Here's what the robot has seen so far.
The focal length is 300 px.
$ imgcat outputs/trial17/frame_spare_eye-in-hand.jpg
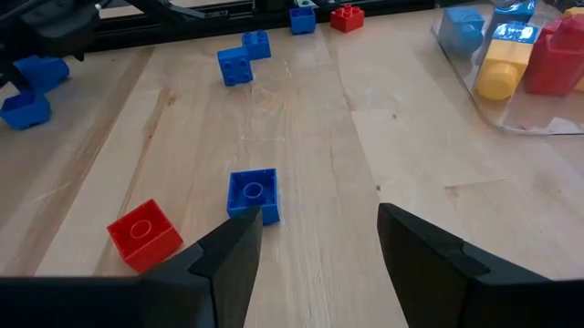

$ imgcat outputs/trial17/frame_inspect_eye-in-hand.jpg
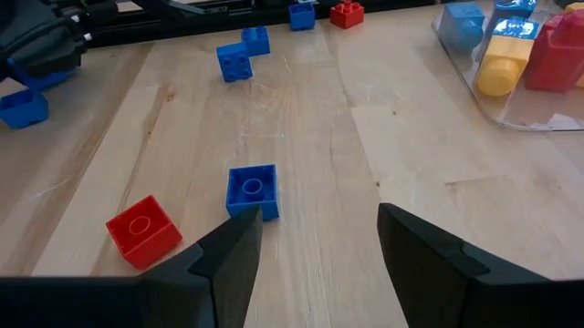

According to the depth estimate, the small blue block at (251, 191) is 200 mm from the camera.
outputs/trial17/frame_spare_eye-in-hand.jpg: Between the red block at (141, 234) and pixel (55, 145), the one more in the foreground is the red block at (141, 234).
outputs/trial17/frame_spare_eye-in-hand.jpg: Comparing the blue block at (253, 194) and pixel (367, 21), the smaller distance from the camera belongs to the blue block at (253, 194).
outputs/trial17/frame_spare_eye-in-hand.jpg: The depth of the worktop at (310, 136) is 258 mm.
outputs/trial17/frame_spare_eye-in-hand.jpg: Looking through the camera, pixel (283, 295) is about 168 mm away.
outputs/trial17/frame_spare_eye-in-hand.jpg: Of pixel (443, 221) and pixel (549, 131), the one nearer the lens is pixel (443, 221).
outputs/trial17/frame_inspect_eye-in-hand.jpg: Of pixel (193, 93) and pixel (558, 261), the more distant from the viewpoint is pixel (193, 93).
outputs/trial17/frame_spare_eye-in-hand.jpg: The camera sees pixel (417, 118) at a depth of 263 mm.
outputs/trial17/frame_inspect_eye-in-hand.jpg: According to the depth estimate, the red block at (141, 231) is 187 mm from the camera.
